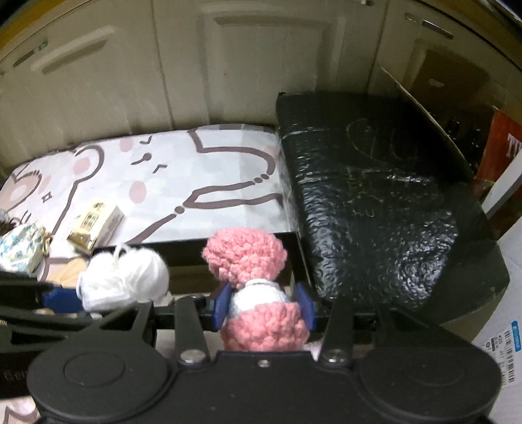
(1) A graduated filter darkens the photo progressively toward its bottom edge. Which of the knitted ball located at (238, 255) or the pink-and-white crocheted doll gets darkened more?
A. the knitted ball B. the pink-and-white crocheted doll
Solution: B.
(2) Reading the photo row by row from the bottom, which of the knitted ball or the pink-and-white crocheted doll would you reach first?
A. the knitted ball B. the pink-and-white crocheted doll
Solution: B.
